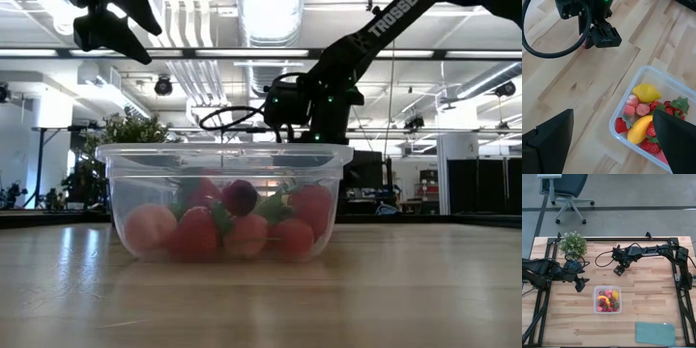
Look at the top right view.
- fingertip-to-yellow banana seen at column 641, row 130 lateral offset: Right: 0.070 m
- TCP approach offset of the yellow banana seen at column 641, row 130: 0.162 m
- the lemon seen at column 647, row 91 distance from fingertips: 0.250 m
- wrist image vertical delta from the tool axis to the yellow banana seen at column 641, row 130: Down: 0.125 m
